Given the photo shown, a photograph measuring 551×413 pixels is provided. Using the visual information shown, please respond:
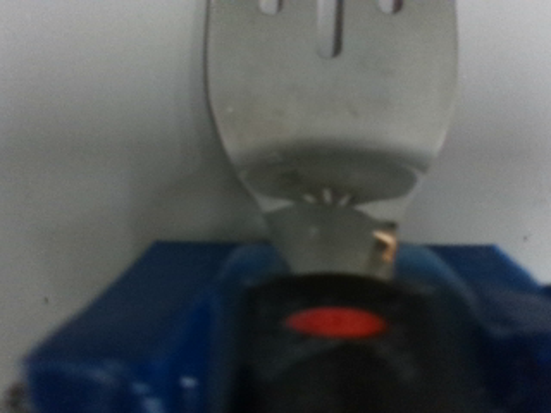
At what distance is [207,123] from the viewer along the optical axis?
0.303 feet

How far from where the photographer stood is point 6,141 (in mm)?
93

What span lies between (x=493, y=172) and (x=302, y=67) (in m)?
0.04

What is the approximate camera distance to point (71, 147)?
0.303ft

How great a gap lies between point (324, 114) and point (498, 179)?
0.103 feet

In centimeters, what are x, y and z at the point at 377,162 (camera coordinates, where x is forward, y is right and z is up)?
(8.8, 1.6, 0.7)

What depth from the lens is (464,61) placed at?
0.09 meters

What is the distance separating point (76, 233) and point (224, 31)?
0.04 m

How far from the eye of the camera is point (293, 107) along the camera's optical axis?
89 mm

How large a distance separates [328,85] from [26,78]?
0.176 ft

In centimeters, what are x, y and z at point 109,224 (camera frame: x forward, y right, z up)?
(9.0, -3.0, -0.3)

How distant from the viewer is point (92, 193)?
0.09m

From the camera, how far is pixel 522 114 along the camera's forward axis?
0.09 m

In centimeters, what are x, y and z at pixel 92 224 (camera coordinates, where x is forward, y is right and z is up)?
(9.0, -3.3, -0.3)

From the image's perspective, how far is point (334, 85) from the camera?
0.292 feet

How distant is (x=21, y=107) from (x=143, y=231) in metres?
0.03

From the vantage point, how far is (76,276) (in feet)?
0.29

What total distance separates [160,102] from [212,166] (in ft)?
0.05
